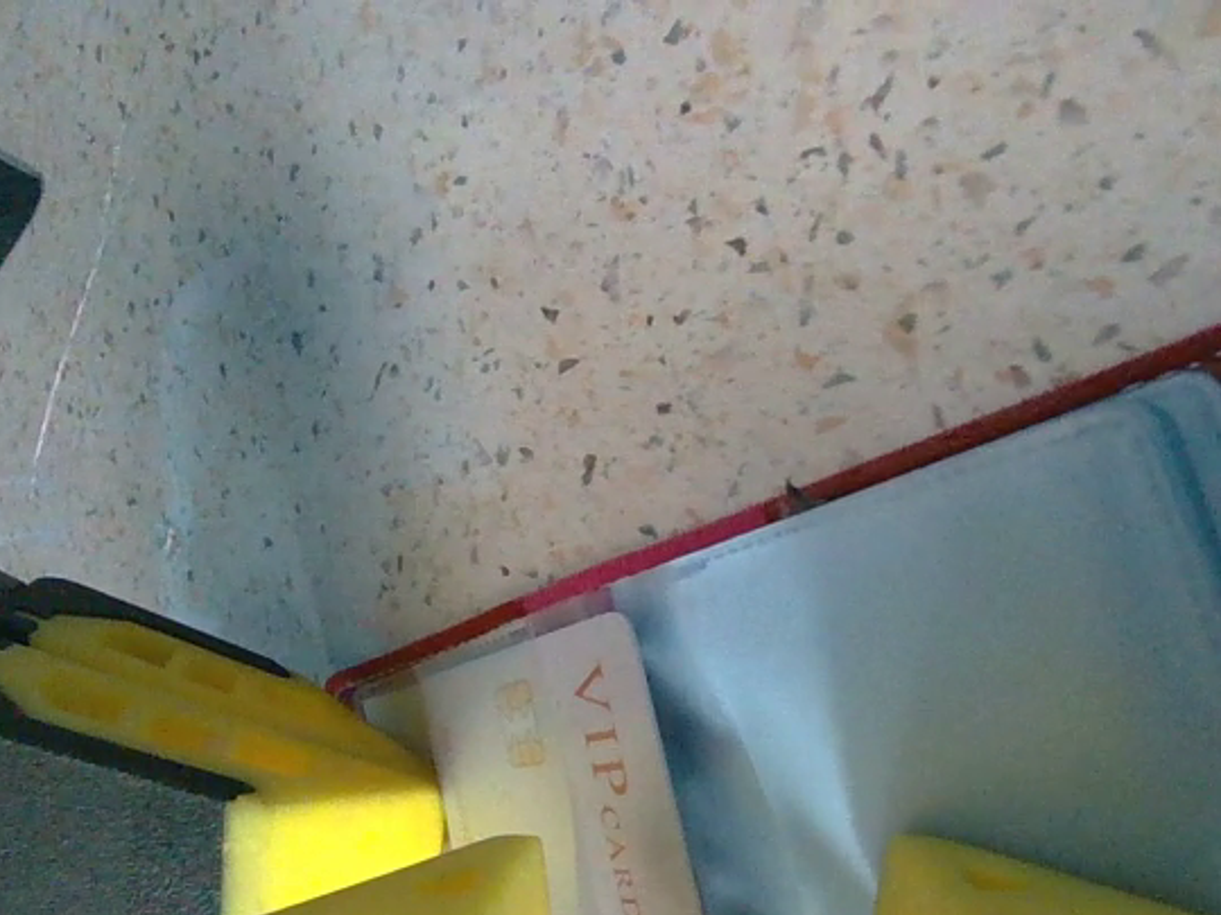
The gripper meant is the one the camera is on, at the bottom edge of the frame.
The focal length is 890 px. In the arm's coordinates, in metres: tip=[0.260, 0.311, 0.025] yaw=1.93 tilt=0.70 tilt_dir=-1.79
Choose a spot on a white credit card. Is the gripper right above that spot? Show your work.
White credit card: at (543, 724)
Going straight down, the gripper lands at: (761, 850)
Error right in the image: about -0.035 m
Error up in the image: about 0.009 m
Image right, in the arm's axes = (cos(yaw), sin(yaw)) = (cos(1.93), sin(1.93)) = (-0.352, 0.936)
Image up, in the arm's axes = (-sin(yaw), cos(yaw)) = (-0.936, -0.352)
Move = error right * image right + error up * image up = -0.035 * (-0.352, 0.936) + 0.009 * (-0.936, -0.352) = (0.004, -0.036) m
Goal = tip + move = (0.260, 0.311) + (0.004, -0.036) = (0.264, 0.275) m
Distance to move = sqrt(0.004^2 + (-0.036)^2) = 0.036 m
Lined up (within 0.02 m)? 0.036 >= 0.02, so no
